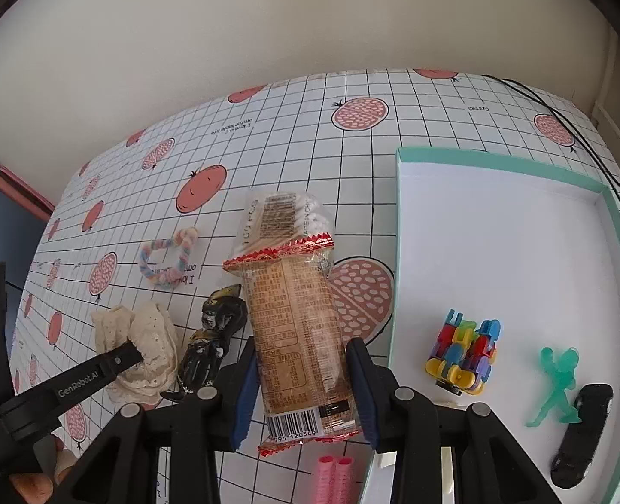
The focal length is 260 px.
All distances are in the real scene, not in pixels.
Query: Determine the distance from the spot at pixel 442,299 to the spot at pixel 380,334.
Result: 0.061 metres
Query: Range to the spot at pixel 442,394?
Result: 0.168 metres
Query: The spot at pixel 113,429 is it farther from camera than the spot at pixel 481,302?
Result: no
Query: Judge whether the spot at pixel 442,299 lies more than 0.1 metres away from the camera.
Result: yes
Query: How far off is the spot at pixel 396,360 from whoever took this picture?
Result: 0.191 metres
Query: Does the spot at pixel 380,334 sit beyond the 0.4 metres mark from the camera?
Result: no
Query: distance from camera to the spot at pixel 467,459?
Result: 0.047 metres
